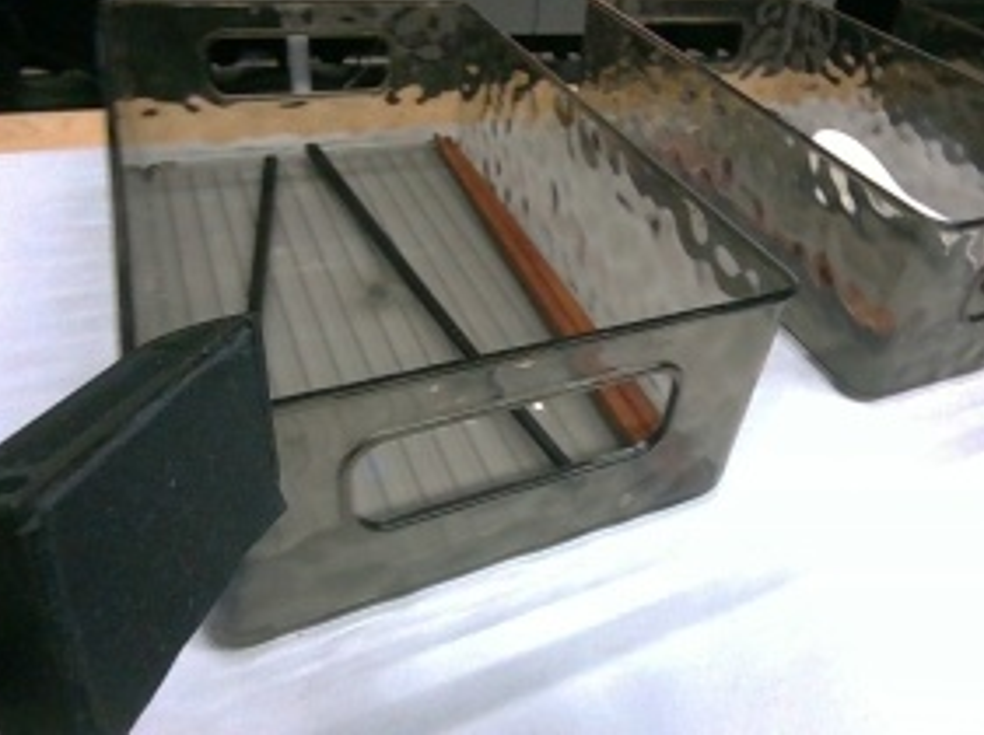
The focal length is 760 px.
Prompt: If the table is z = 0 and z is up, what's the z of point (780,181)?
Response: Its height is 2in.

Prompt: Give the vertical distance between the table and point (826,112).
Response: Its height is 1in.

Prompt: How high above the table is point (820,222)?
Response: Its height is 2in.

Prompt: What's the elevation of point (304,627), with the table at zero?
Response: Its height is 0in.

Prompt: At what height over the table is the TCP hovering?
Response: I'd estimate 4in.

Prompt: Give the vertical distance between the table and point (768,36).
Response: Its height is 2in.

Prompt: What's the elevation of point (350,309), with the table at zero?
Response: Its height is 0in.

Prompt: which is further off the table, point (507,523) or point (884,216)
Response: It's point (884,216).

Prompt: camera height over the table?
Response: It's 7in up.

